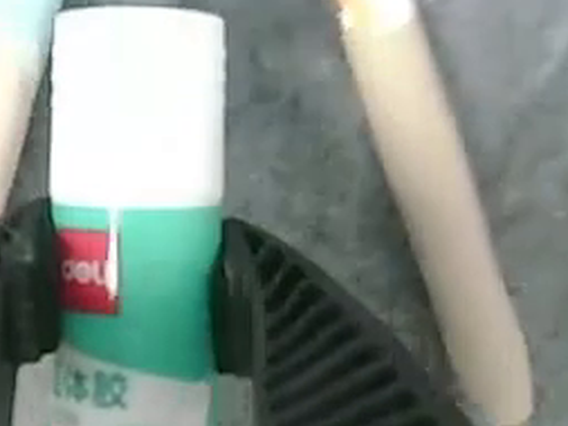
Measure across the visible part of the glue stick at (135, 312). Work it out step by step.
Physical size ≈ 1.7 cm
Opposite edges: (63, 312), (209, 314)
Apparent size = √((209 − 63)² + (314 − 312)²) = 146 px
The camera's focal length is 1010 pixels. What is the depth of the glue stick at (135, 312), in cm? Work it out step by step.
Distance = focal length × physical size / apparent size = 1010 × 1.7 / 146 = 11.8 cm
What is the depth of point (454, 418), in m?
0.094
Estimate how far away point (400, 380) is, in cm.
9.9
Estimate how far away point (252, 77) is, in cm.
14.7
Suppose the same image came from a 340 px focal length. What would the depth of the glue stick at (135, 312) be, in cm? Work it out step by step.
Distance = focal length × physical size / apparent size = 340 × 1.7 / 146 = 4.0 cm
